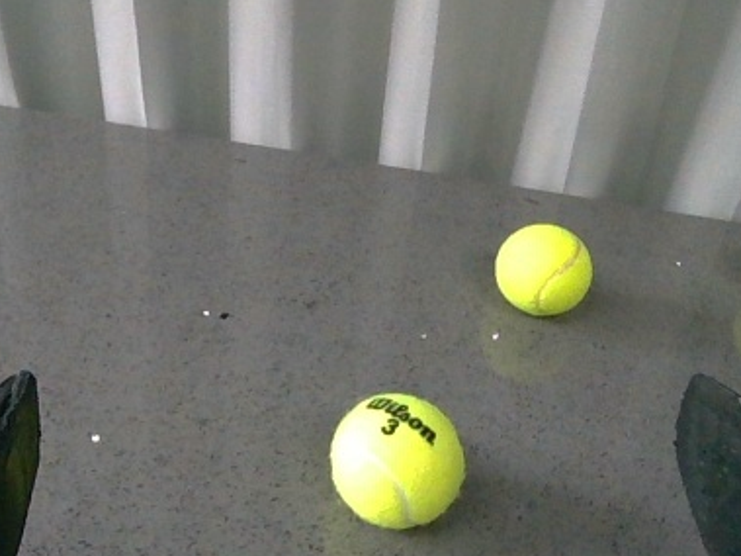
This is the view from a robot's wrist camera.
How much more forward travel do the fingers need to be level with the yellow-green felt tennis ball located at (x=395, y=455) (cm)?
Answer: 19.8 centimeters
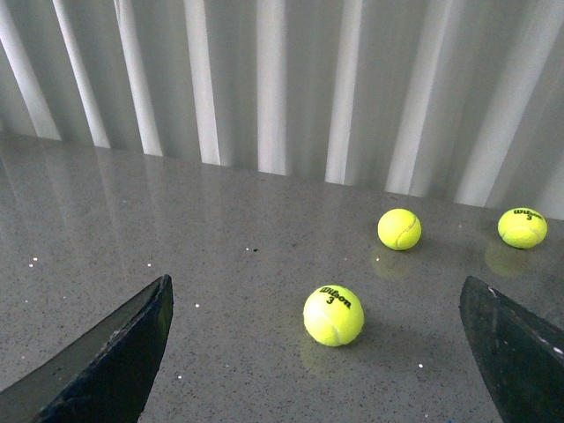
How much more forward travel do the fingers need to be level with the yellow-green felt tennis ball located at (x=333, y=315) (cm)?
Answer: 19.5 centimeters
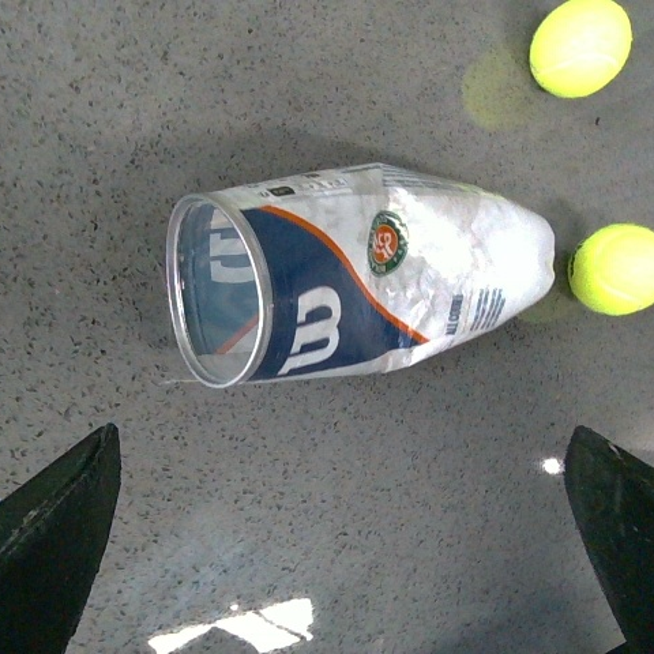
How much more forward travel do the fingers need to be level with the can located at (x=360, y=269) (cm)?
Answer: 11.3 centimeters
